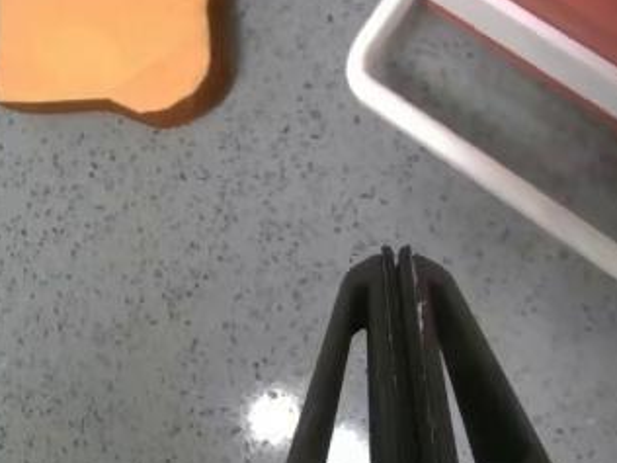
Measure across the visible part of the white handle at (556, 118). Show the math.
Physical span ≈ 5.6 cm
Opposite edges: (504, 200), (596, 55)
Span in the image = √((596 − 504)² + (200 − 55)²) = 172 px
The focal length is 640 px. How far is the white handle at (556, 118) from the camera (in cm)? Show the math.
Distance = focal length × physical span ÷ span in the image = 640 × 5.6 ÷ 172 = 20.8 cm
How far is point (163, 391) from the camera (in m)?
0.306
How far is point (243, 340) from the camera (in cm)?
29.8
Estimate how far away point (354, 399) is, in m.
0.287
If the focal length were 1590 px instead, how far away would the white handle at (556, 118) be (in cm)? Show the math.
Distance = focal length × physical span ÷ span in the image = 1590 × 5.6 ÷ 172 = 51.8 cm
